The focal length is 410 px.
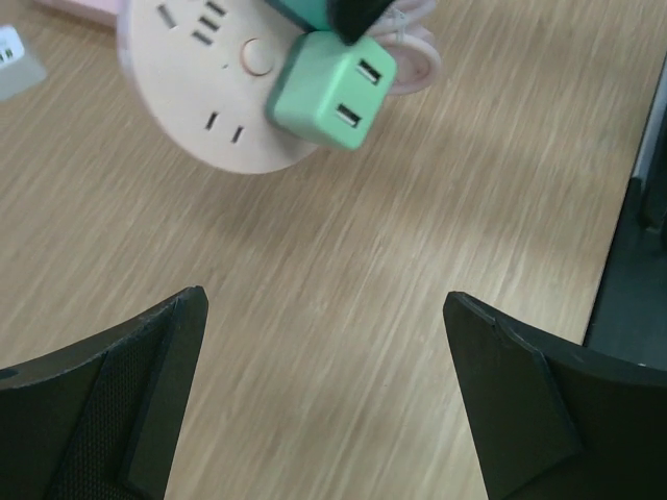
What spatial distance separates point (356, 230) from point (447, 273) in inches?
3.18

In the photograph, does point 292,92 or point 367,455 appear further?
point 367,455

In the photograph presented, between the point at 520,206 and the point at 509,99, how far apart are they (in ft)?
0.36

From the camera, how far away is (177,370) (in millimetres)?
122

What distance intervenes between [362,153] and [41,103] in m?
0.33

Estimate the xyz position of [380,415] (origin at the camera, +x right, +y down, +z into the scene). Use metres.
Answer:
(0.033, 0.117, 0.294)

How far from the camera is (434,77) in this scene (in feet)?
0.83

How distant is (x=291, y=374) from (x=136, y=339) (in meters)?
0.22

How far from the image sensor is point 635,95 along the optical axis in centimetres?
36.8

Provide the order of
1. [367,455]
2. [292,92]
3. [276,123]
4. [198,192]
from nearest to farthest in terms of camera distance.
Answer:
[292,92], [276,123], [367,455], [198,192]

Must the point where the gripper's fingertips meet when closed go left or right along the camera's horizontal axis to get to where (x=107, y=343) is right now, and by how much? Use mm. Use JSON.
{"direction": "left", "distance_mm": 50}

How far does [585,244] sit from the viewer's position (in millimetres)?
326

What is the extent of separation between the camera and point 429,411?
0.960 feet

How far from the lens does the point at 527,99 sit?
0.37 metres

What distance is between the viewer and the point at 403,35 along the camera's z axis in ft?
0.73

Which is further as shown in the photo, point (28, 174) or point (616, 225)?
point (28, 174)

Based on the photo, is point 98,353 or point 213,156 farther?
point 213,156

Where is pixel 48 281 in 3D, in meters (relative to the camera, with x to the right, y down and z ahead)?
(-0.242, 0.025, 0.343)

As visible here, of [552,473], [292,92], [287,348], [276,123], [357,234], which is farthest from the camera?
[357,234]

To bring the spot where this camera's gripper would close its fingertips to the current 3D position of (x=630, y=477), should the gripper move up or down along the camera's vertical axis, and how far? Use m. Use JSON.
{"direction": "down", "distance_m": 0.017}

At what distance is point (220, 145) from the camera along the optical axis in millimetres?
174

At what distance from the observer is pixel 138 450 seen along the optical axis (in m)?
0.10

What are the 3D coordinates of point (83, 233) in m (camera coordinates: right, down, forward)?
(-0.220, -0.016, 0.356)

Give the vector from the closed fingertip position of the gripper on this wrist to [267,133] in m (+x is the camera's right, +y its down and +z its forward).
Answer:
(-0.026, -0.071, 0.032)

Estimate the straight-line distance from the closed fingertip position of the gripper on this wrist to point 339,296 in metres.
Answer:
0.17

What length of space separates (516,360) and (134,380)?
0.09 meters

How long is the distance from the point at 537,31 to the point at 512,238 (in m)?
0.22
